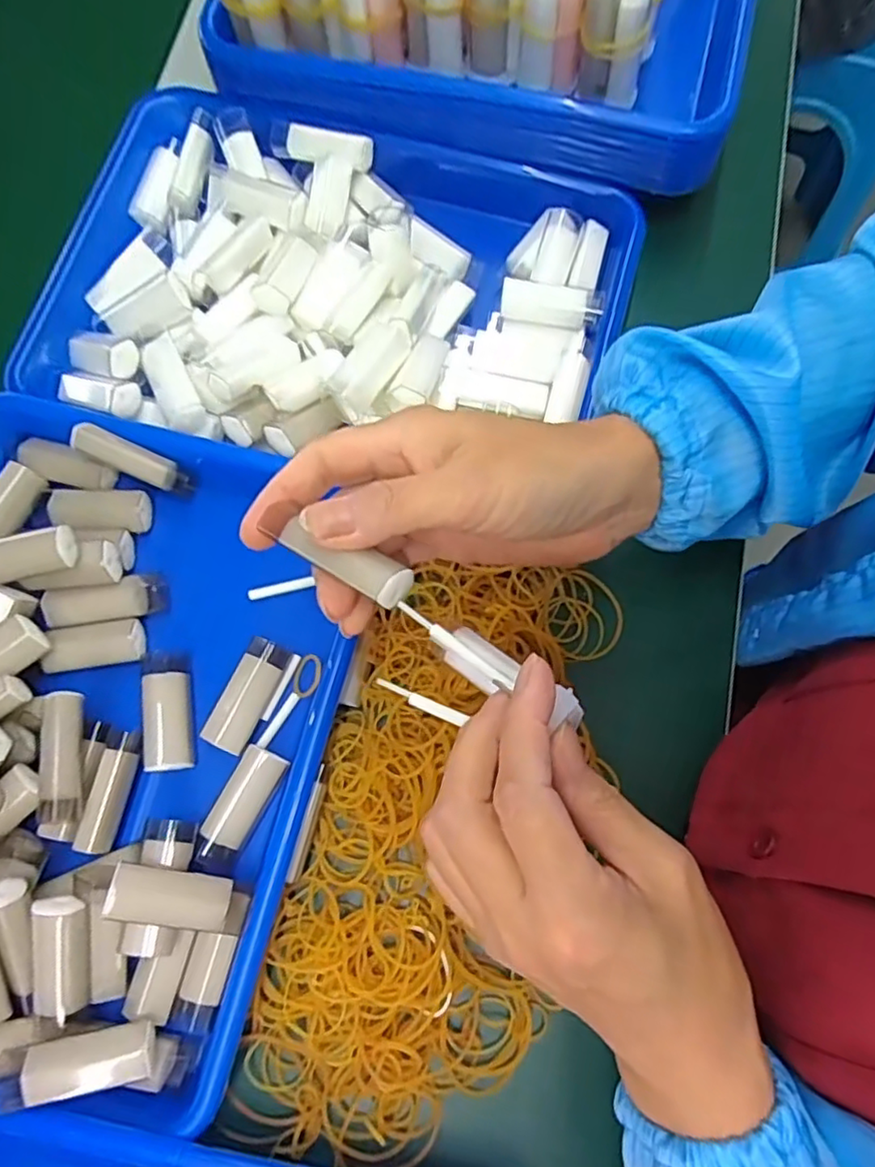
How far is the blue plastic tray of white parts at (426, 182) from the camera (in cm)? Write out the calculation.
Edge pixels: (62, 250), (644, 218)
Actual span ≈ 35.0 cm
Span in pixels = √((644 − 62)² + (250 − 218)²) = 583 px
Focal length ≈ 630 px
Depth = focal length × actual span ÷ span in pixels = 630 × 35.0 ÷ 583 = 37.8 cm
